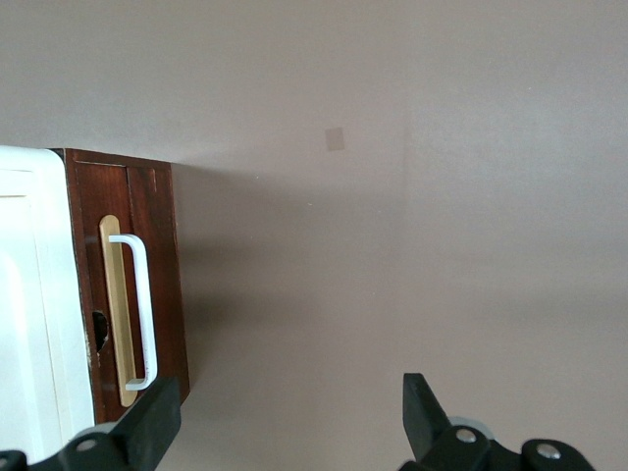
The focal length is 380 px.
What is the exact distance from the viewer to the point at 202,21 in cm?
49.9

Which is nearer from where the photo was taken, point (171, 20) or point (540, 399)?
point (171, 20)

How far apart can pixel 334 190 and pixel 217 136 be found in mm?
176

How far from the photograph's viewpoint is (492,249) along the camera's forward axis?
1.707 ft

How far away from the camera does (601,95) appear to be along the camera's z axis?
481mm

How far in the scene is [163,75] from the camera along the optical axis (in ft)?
1.68

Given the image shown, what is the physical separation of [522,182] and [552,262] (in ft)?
0.39

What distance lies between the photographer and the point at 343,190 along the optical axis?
52.1cm

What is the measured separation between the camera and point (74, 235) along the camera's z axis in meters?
0.34

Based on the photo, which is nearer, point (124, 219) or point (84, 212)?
point (84, 212)

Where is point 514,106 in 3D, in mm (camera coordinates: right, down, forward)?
(256, -174, 489)

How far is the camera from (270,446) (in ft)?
1.93

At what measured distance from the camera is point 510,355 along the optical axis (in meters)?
0.54

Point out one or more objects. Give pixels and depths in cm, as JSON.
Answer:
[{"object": "white bar handle", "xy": [143, 305], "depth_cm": 39.8}]

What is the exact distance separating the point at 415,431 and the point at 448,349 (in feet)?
1.50

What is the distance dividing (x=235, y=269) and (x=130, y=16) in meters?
0.37

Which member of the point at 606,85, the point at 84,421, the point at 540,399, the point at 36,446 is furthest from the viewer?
the point at 540,399

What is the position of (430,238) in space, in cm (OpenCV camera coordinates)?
(15.6, -0.3, 52.4)
